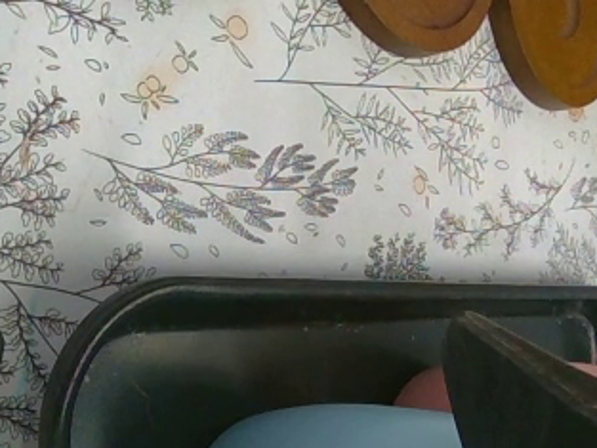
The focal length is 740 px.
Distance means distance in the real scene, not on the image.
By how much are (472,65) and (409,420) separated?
0.196 metres

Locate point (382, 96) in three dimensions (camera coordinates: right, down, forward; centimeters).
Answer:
(3.2, -5.0, 29.5)

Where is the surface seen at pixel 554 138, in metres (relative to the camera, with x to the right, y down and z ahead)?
(0.129, -0.043, 0.388)

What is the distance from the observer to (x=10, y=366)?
0.612ft

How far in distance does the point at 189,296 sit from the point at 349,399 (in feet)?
0.328

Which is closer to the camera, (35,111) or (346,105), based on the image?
(35,111)

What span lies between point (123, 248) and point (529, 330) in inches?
8.86

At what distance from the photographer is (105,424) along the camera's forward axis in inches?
8.04

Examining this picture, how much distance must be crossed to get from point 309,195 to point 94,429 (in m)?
0.111

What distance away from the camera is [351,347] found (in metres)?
0.276

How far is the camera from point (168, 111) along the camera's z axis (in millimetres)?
224

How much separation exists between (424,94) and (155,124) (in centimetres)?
13.5

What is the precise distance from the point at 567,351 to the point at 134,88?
0.274 metres

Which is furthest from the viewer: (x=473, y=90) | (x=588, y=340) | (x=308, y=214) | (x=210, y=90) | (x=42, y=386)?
(x=588, y=340)

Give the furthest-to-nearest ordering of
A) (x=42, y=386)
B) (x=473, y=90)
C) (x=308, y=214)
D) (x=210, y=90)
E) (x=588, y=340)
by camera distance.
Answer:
(x=588, y=340) → (x=473, y=90) → (x=308, y=214) → (x=210, y=90) → (x=42, y=386)

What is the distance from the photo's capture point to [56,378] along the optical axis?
0.171 metres

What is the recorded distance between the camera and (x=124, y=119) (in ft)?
0.699

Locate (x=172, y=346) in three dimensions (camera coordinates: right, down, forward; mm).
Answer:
(-38, 37, 221)

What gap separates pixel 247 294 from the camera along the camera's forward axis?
0.212 metres

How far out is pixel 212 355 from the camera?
0.759 feet

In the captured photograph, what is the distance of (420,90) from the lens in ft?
1.024

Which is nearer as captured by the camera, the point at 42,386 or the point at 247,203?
the point at 42,386
